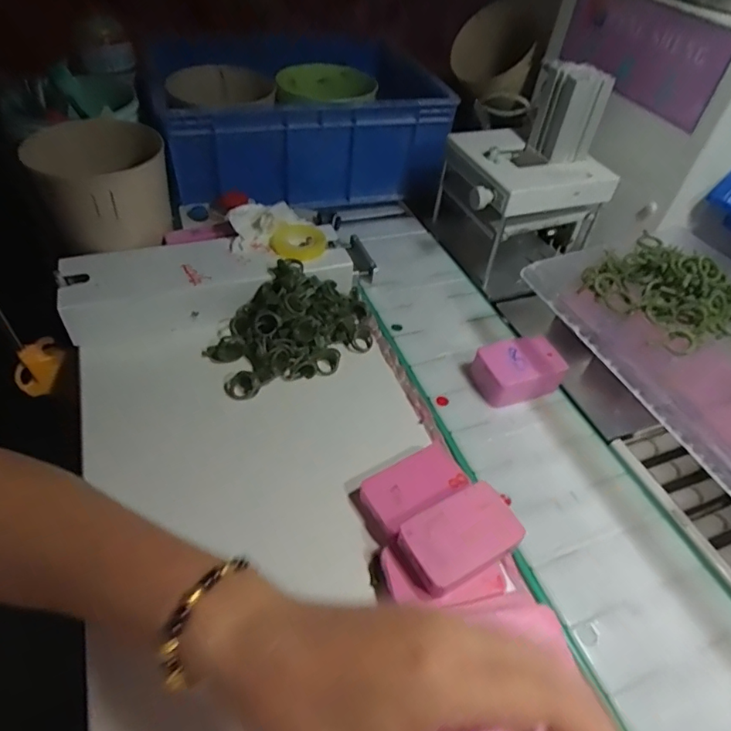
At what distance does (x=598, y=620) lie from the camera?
317 mm

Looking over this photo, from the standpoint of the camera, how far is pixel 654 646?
0.310 metres

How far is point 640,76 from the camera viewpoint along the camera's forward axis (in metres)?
0.488

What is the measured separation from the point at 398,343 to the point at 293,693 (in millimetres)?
330

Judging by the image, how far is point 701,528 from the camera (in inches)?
14.78

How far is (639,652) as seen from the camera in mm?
308

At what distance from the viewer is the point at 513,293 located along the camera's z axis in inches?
21.59

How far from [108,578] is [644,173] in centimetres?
55.7

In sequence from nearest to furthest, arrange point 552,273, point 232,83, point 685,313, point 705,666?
point 705,666
point 685,313
point 552,273
point 232,83

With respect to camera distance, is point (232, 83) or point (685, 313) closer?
point (685, 313)

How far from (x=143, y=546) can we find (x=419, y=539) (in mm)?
155

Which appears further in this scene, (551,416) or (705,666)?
(551,416)

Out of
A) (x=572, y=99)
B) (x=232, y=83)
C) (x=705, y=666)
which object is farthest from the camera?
(x=232, y=83)

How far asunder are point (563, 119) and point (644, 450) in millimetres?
311

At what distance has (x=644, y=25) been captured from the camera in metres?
0.469

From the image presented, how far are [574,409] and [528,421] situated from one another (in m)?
0.048

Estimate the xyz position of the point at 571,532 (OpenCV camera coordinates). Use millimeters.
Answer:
(141, 115, 353)

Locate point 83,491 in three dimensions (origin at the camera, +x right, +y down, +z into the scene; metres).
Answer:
(-0.151, 0.067, 0.276)

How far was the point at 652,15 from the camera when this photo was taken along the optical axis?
460mm

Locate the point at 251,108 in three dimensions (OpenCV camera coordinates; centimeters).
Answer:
(-11.2, -25.3, 50.6)

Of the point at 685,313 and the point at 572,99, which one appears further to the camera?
the point at 572,99

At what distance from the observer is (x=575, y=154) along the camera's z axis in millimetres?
515

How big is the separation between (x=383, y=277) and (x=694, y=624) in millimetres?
381
